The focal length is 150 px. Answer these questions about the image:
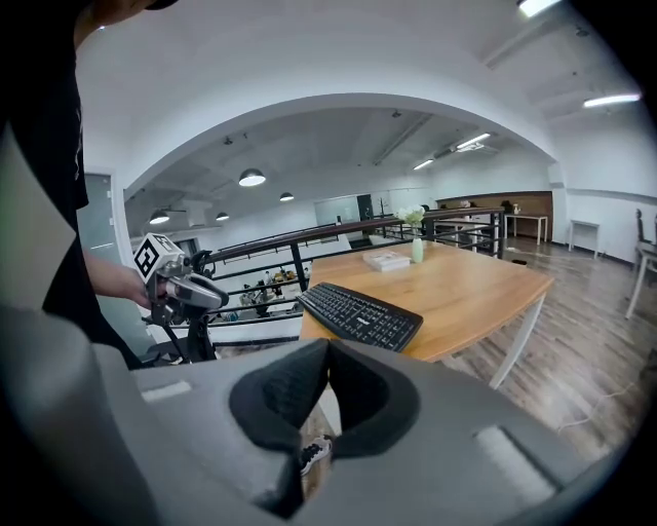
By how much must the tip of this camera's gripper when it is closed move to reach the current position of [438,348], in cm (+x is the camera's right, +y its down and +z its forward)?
(24.0, 13.1, 16.0)

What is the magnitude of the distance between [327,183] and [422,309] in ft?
20.913

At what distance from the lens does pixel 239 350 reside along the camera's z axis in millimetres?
1381

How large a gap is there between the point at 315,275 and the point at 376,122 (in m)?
4.456

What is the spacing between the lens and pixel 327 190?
5937 mm

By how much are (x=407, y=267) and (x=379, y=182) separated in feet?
21.388

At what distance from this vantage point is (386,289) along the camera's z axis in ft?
1.869

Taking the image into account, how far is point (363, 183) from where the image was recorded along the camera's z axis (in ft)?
19.570

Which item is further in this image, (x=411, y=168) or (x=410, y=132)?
(x=411, y=168)

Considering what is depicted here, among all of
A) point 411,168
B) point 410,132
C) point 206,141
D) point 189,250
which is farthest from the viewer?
point 411,168

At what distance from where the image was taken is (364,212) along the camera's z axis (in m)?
6.384

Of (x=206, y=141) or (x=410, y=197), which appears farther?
(x=410, y=197)

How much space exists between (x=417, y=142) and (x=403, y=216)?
5532mm

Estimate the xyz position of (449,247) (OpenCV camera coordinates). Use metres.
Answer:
(0.837, -0.111, 0.931)

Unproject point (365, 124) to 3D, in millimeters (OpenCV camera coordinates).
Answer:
(928, -3571, 3168)

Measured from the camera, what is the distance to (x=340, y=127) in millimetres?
3235

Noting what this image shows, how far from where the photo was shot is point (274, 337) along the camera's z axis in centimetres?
144.0

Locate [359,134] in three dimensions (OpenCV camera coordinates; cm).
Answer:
(84.1, -364.7, 360.4)

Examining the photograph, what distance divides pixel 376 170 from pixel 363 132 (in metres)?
2.538

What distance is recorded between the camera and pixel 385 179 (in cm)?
597.0

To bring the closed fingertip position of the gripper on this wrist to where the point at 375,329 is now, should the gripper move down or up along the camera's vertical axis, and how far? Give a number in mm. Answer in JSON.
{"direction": "down", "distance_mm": 97}

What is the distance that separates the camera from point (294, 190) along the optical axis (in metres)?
5.754

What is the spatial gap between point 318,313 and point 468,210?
1.870 meters

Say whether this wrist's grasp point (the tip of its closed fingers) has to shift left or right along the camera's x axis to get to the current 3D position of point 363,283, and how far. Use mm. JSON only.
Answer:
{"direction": "right", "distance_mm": 153}

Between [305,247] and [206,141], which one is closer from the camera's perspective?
[206,141]

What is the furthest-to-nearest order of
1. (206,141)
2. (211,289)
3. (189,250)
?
(189,250)
(206,141)
(211,289)

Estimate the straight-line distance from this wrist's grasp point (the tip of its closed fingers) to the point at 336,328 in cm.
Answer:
29.5
